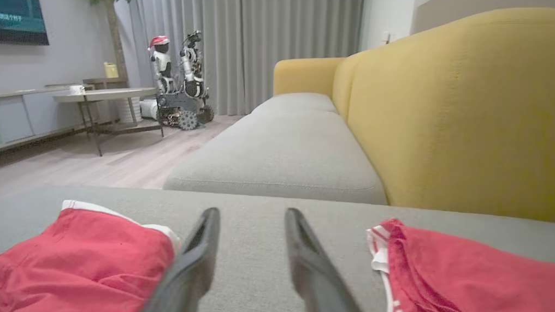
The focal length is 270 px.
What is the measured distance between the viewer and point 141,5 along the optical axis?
11.647ft

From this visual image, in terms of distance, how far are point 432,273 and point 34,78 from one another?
122.70 inches

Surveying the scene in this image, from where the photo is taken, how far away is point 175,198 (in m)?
0.448

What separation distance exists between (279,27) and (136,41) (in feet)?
6.277

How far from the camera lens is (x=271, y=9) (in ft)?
11.302

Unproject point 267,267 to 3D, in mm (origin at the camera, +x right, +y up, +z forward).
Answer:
(-9, -116, 269)

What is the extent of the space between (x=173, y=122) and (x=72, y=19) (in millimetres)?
1381

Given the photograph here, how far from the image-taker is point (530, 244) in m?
0.350

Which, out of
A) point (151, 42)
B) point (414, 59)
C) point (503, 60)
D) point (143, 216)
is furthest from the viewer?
point (151, 42)

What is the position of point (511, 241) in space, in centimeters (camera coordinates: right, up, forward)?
(29.5, -10.9, 35.0)

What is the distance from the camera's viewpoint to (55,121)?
2134 millimetres

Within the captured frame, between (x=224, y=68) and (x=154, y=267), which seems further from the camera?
(x=224, y=68)

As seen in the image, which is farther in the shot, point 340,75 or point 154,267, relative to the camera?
point 340,75

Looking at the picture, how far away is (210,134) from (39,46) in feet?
5.521

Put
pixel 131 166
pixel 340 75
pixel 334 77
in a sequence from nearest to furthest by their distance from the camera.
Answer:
pixel 131 166, pixel 340 75, pixel 334 77

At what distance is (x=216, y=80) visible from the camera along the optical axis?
3.732 m

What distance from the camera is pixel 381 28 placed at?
240.3 centimetres

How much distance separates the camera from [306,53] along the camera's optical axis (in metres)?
3.540

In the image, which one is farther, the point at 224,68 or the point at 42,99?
the point at 224,68

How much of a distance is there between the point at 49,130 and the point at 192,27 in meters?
2.209

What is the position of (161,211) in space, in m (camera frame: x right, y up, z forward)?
(-0.178, -0.084, 0.392)

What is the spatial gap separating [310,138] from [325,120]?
394mm

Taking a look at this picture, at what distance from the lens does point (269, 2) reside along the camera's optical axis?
11.250 ft
